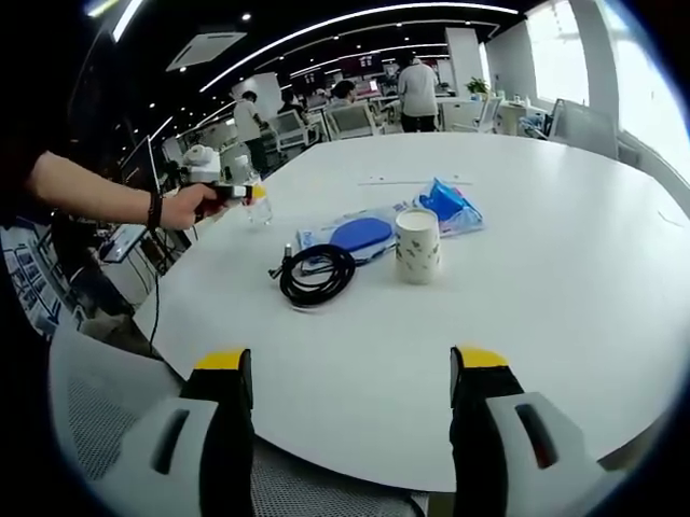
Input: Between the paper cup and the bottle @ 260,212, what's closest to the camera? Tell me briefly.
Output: the paper cup
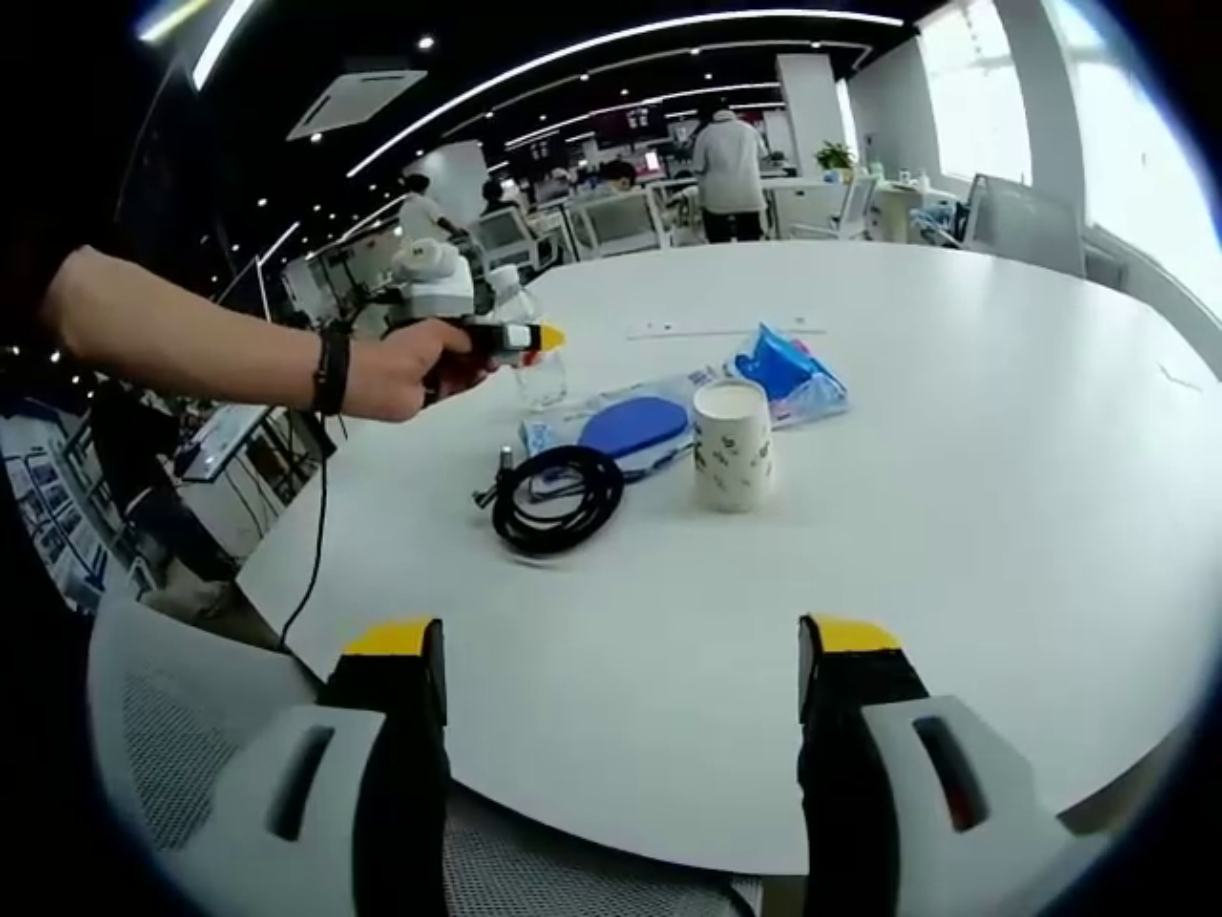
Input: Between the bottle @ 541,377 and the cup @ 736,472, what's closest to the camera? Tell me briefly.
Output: the cup
